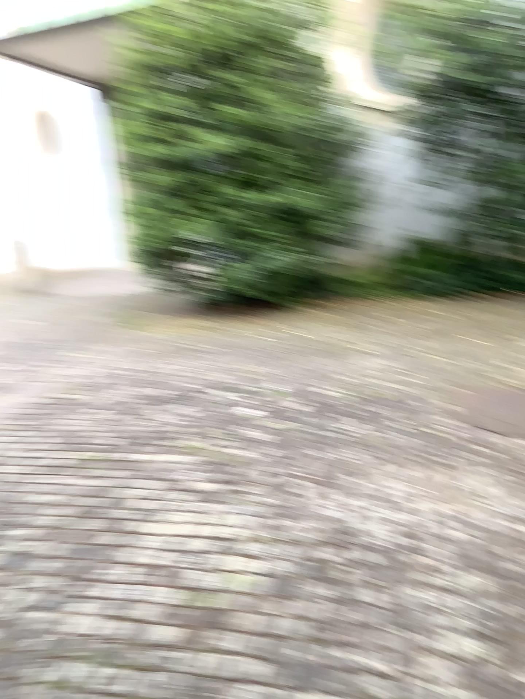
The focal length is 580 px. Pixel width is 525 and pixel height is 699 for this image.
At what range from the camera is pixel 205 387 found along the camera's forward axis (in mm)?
4742

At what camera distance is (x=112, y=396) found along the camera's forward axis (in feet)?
15.7

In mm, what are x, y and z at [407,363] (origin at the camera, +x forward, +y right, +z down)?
(4945, 1221, 134)

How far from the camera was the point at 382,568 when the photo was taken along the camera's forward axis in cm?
227

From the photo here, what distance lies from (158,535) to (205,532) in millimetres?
216

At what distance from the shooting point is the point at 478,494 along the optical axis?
2.74 m

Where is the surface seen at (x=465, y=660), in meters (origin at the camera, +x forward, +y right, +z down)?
(1.79, 0.62, 0.96)

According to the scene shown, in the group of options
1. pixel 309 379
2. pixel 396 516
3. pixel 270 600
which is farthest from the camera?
pixel 309 379

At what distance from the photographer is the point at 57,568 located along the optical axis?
8.21 ft

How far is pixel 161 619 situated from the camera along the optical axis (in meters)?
2.12

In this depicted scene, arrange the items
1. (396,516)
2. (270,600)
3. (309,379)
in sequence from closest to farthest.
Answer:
(270,600)
(396,516)
(309,379)

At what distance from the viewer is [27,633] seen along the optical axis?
6.95ft

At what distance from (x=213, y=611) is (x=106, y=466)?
5.08 feet

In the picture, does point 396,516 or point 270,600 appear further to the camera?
point 396,516

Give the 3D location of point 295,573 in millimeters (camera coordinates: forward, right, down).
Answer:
(2295, 125, 891)

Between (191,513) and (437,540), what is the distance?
115cm

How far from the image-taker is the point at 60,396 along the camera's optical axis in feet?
16.1

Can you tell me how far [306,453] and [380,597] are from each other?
51.8 inches

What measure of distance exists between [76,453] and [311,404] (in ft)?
5.33

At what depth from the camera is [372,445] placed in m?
3.40

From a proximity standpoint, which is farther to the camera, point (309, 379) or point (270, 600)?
point (309, 379)

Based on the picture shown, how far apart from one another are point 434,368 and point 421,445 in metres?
1.55
